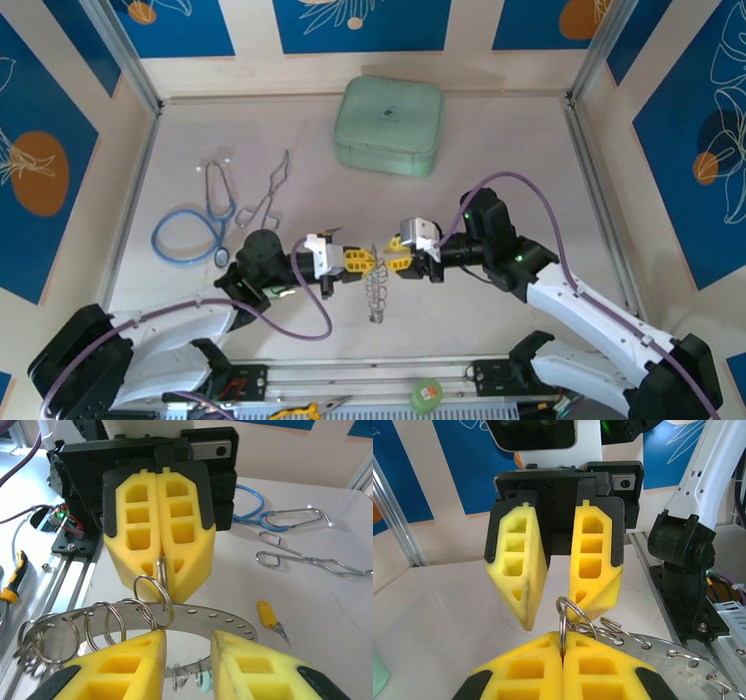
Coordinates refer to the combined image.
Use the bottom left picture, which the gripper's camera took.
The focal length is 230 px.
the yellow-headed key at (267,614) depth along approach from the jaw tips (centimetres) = 20
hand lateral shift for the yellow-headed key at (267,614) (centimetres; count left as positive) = -12
